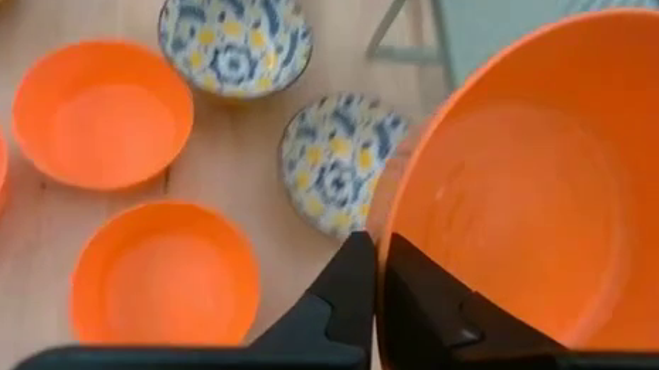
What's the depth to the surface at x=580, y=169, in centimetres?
about 14.8 cm
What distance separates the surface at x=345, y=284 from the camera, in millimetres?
about 77 mm
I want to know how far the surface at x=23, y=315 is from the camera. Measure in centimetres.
about 30.9 cm
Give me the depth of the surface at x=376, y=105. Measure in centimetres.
about 38.0 cm
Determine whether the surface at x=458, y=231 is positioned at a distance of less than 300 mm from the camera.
yes
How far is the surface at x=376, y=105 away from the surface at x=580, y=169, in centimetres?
about 24.3 cm
